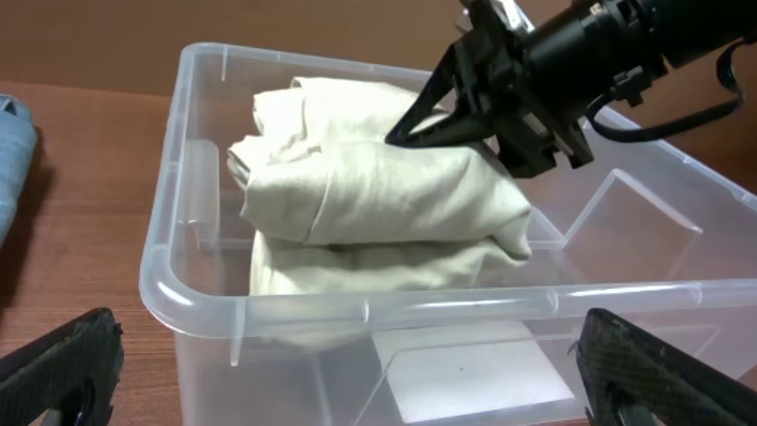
How far forward must the end effector still travel before its fingertips come level with the cream cloth @ column 342, row 190? Roughly is fine.
Answer:
13 centimetres
aligned with the cream cloth @ column 342, row 190 within 3 centimetres?
Answer:
No
